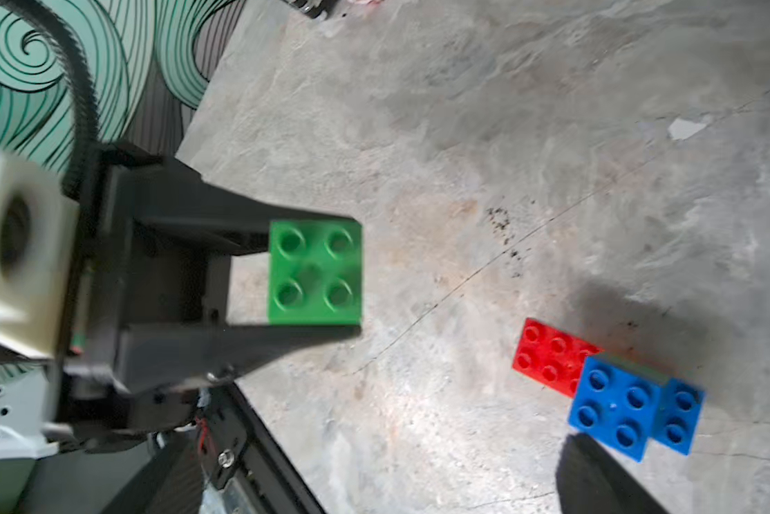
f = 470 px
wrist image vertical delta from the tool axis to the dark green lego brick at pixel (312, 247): 0.1 cm up
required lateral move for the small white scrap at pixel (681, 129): Right
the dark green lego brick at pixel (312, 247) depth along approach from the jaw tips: 7.4 cm
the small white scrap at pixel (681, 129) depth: 32.3 cm
